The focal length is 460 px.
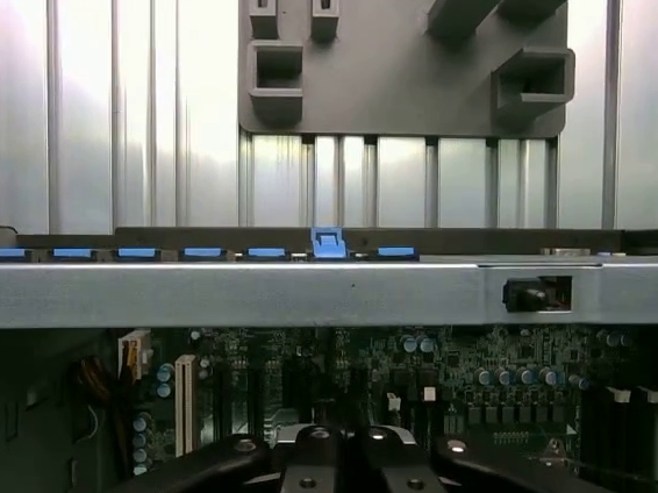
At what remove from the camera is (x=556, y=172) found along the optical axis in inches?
12.13

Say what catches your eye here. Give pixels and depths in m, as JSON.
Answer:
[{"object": "case wall", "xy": [291, 293], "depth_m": 0.125}]

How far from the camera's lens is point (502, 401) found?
0.283m

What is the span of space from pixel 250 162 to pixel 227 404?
0.499 feet

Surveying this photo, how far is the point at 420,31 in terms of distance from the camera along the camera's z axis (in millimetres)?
299

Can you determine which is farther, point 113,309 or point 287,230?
point 287,230

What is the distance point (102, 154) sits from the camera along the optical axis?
286 millimetres

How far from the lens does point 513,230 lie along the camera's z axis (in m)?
0.288

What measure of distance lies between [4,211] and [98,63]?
111mm

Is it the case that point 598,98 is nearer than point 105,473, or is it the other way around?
point 105,473

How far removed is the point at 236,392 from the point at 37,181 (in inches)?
7.19

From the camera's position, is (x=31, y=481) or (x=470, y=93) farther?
(x=470, y=93)

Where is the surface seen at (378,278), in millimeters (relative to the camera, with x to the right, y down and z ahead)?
(13, 9, 126)

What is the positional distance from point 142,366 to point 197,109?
0.161 metres

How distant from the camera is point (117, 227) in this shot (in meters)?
0.280

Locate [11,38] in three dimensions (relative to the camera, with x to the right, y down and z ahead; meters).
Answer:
(-0.200, -0.131, 0.281)

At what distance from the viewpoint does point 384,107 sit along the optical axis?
29.7 centimetres

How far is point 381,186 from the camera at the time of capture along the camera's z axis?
0.982 ft
